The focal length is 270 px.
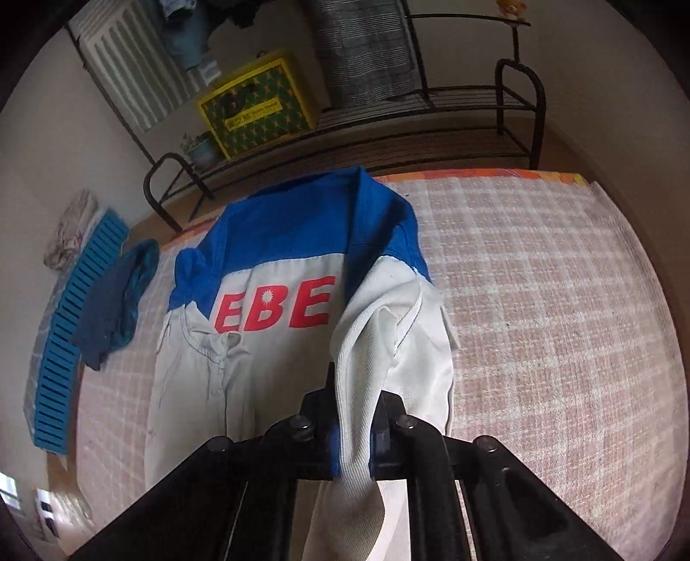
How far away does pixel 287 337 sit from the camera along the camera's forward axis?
24.9 centimetres

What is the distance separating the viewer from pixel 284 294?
0.277 metres

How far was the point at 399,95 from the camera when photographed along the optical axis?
0.533 m

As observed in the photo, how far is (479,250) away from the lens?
0.251 metres

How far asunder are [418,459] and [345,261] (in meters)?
0.229

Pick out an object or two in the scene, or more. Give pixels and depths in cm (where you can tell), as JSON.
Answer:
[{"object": "yellow crate", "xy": [259, 104], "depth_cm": 58.4}, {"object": "white work jacket", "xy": [207, 389], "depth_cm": 22.5}, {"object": "blue slatted crate", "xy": [65, 345]}, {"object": "radiator", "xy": [125, 65]}, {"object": "pink checked bedcover", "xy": [539, 302], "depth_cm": 20.5}, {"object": "black metal rack", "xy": [518, 108], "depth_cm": 51.7}]

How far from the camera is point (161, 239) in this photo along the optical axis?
1177 millimetres

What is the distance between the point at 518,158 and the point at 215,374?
1079 millimetres

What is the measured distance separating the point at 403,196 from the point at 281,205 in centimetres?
17.0

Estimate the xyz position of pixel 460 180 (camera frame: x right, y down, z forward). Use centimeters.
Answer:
(15.5, -16.3, 31.2)

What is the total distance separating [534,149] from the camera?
1.941 feet

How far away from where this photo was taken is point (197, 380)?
0.761 ft

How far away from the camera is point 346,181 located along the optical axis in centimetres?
32.8

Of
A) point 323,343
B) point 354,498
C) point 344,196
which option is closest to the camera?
point 354,498

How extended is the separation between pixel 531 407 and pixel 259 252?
337 mm

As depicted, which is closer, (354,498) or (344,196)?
(354,498)

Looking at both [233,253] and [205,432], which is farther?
[233,253]

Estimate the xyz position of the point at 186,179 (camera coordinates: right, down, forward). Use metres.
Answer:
(-0.720, -0.536, 0.935)
